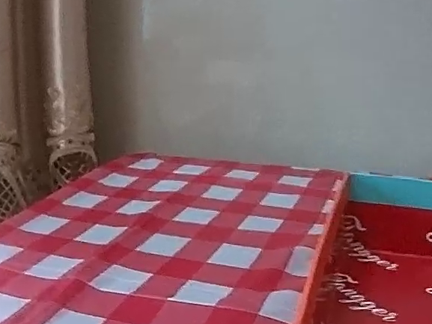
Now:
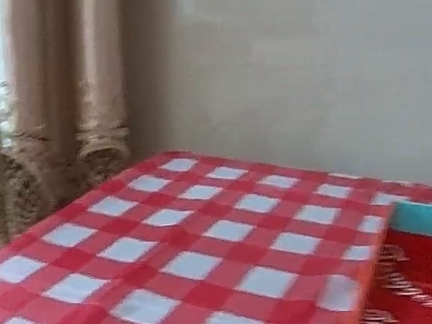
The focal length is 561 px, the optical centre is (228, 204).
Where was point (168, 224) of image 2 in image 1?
[138, 212]
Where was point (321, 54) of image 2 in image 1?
[278, 56]
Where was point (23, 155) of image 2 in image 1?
out of view
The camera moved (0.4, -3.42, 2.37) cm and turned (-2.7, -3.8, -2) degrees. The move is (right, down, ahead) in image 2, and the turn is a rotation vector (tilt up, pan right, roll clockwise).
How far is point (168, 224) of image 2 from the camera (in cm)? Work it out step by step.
Same point in image 1: (138, 212)
Lens distortion: small
With the camera's turn undone = (138, 212) rotated by (2.7, 3.8, 2) degrees = (176, 183)
Shift in y = 183 − 224 = -41 px
Pixels from centre = 183 − 204 = -21 px
Depth = (focal length × move down − pixels from centre × move ahead) ÷ shift = (561 × (-3.42) − (-21) × 2.37) ÷ (-41) = (-1918.62 − (-49.77)) ÷ (-41) = -1868.85 ÷ (-41) = 45.6 cm
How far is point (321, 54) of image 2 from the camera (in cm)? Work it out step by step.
Same point in image 1: (278, 56)
Lens distortion: too large to triangulate
Depth ≈ 59.2 cm
